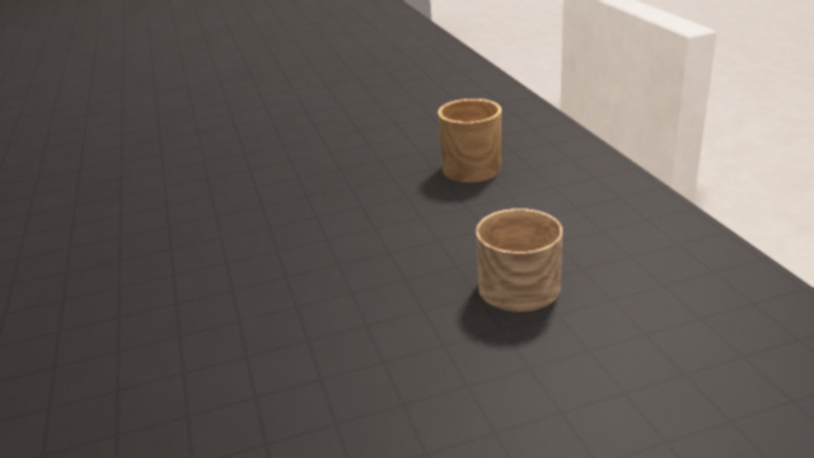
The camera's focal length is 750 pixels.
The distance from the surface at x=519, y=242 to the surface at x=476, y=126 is 12.4 cm.
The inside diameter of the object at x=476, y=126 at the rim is 4.5 cm.
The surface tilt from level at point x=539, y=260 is 90°.
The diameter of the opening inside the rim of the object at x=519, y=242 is 4.8 cm.
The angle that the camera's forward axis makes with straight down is 59°.
